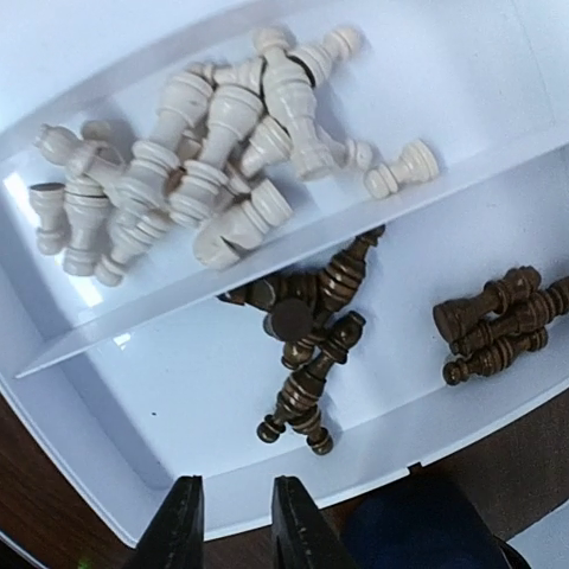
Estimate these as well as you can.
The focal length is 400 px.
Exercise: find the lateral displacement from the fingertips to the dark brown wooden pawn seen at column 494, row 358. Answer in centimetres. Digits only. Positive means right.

+11.8

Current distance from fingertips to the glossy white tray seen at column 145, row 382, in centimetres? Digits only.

9.2

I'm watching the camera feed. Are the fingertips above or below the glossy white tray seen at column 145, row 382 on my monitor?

below

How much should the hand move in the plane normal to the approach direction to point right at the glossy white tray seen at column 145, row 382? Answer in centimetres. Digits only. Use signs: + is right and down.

-4.0, +2.4

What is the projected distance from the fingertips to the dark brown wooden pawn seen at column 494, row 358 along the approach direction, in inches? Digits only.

2.6

